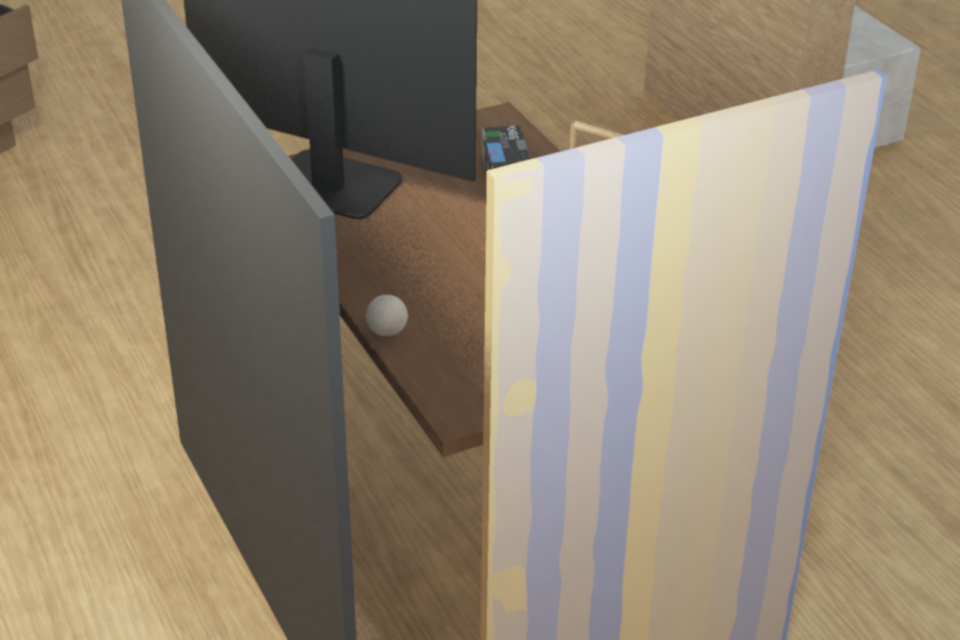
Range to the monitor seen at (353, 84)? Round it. It's about 9 feet away.
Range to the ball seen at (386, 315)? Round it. It's about 9 feet away.
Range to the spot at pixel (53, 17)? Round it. It's about 16 feet away.
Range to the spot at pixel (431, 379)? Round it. It's about 8 feet away.
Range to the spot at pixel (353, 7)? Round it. It's about 9 feet away.
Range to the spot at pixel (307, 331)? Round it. It's about 7 feet away.
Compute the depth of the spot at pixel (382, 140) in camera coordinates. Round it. Around 10 feet.
